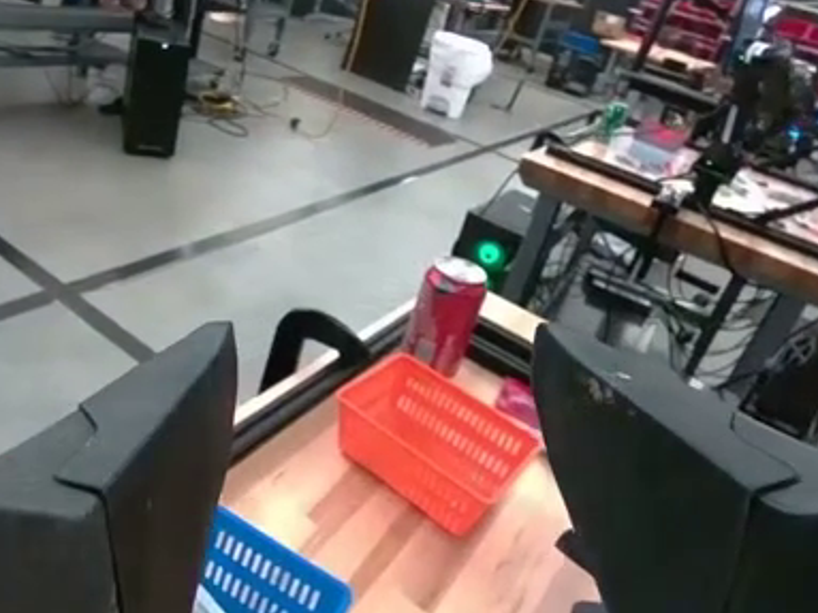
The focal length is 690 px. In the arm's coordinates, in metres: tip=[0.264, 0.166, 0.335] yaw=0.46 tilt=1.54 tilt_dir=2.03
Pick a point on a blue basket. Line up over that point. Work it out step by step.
Blue basket: at (265, 584)
Spot straight below the gripper: below the picture
Gap right in the picture ≈ 0.018 m
Gap up in the picture ≈ 0.224 m
Picture right, in the arm's axes = (cos(yaw), sin(yaw)) = (cos(0.46), sin(0.46)) = (0.896, 0.444)
Picture up, in the arm's axes = (-sin(yaw), cos(yaw)) = (-0.444, 0.896)
Move = gap right * picture right + gap up * picture up = 0.018 * (0.896, 0.444) + 0.224 * (-0.444, 0.896) = (-0.083, 0.209) m
Target = tip + move = (0.264, 0.166) + (-0.083, 0.209) = (0.181, 0.375) m
Length of the move = sqrt((-0.083)^2 + 0.209^2) = 0.225 m
Lined up before moving (within 0.02 m)? 0.225 >= 0.02, so no
